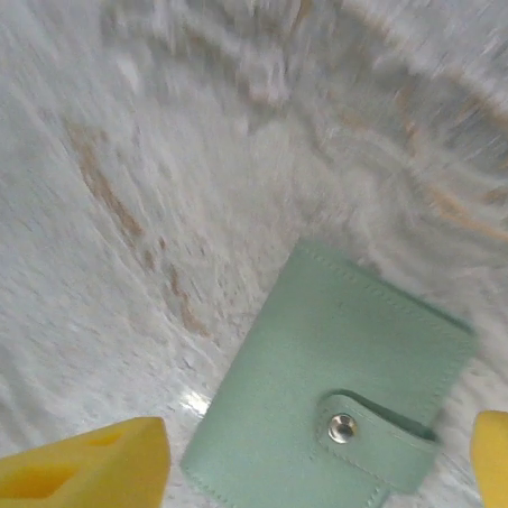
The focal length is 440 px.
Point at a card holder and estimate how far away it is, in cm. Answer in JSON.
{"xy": [312, 395], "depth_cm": 15.6}
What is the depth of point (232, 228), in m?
0.19
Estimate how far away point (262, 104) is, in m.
0.19
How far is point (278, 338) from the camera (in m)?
0.16
